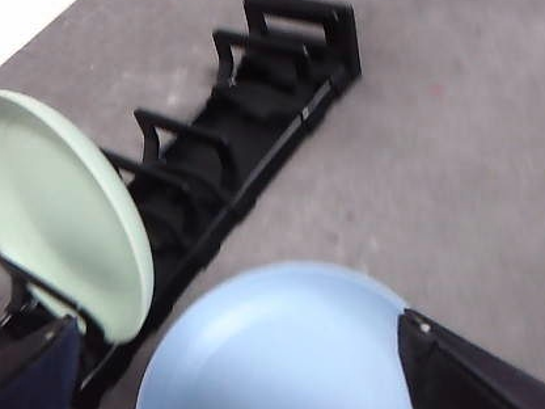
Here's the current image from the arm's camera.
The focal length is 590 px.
Input: Estimate the true distance between the point at (254,146) and the point at (198,43). Report lengths in millimeters.
Output: About 201 mm.
Input: How far off is the point at (266,32) from whoever took this picture? Report lengths in millimeters.
Output: Its depth is about 589 mm.
Input: How far is the point at (481,38) from where the picture was taken? Report lengths in millimeters.
Output: The point at (481,38) sits about 568 mm away.
Input: Determine whether the point at (544,66) is positioned farther from the camera than the point at (198,43). Answer yes or no.
Output: No
Input: Distance of the point at (97,254) from the lens? Report lengths in millimeters.
Output: I'd say 426 mm.
Input: the depth at the point at (527,393)? Report lengths in millimeters.
Output: I'd estimate 94 mm.
